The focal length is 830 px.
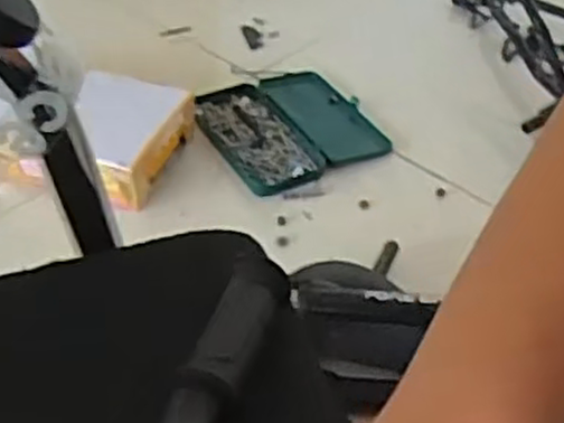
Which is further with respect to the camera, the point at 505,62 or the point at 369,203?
the point at 505,62

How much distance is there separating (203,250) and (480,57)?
117.7cm

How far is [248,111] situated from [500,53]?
53.1 cm

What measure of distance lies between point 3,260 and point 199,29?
0.56 meters

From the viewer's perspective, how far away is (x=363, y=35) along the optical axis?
155.4 cm

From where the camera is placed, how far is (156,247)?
475 millimetres

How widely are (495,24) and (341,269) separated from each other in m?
0.81

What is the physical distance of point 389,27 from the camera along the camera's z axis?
156.9 centimetres

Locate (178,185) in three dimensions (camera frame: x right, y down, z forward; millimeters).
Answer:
(-148, -39, 1196)

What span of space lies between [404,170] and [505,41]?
1.377 feet

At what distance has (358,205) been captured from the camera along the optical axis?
1.19 m

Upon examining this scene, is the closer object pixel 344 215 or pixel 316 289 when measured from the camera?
pixel 316 289

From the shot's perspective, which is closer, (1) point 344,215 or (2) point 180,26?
(1) point 344,215

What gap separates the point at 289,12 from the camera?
5.086 ft

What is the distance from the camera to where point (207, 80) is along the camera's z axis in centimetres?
139.6

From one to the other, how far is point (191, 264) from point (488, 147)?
0.91 m

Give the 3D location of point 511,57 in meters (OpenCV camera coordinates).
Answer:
(0.408, -0.273, 1.457)

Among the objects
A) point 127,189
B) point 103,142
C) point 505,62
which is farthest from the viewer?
point 505,62

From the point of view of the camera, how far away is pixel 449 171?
124.4 cm

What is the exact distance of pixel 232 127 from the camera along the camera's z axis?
1284mm

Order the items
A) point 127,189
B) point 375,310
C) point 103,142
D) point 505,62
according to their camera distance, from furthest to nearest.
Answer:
point 505,62 → point 103,142 → point 127,189 → point 375,310

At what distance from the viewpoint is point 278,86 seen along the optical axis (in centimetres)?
138.0

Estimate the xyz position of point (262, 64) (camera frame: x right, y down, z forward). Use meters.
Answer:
(-0.035, -0.263, 1.467)
